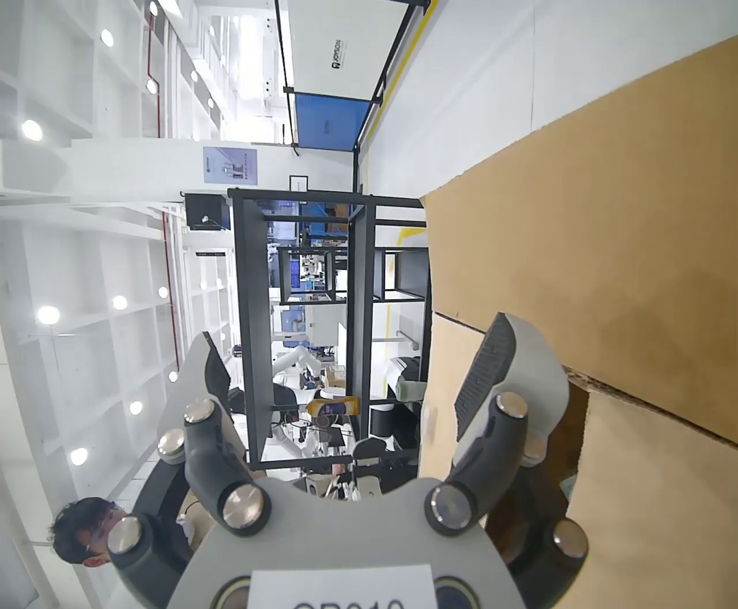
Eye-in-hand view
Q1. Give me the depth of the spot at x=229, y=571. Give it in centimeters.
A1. 4.9 centimeters

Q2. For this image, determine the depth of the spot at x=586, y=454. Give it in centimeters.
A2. 13.1 centimeters

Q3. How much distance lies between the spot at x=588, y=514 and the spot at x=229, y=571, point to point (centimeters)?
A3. 17.0 centimeters

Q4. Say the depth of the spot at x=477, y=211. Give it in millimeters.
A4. 188 millimeters

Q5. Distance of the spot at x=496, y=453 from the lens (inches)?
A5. 2.6 inches

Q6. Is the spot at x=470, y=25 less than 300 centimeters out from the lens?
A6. yes

